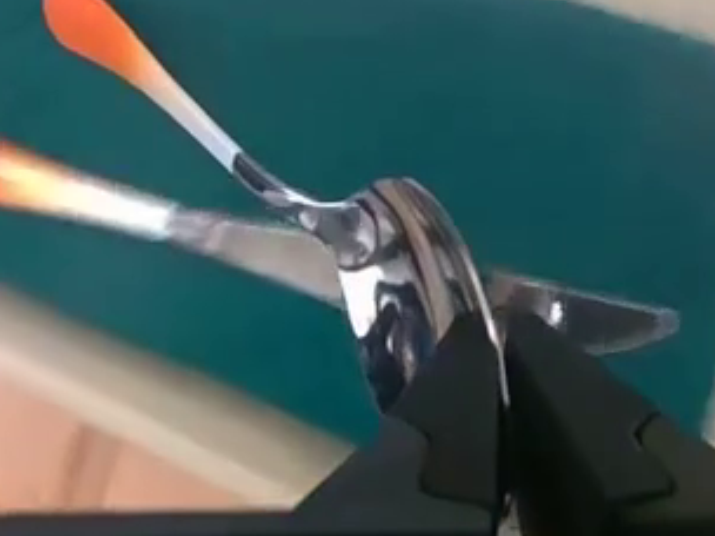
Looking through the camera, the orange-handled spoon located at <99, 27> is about 21.4 centimeters away.
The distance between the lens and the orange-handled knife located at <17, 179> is 22.6 centimeters.
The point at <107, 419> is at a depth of 21.4 centimeters.
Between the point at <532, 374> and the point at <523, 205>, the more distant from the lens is the point at <523, 205>.
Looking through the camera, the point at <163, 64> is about 21.0 centimeters away.
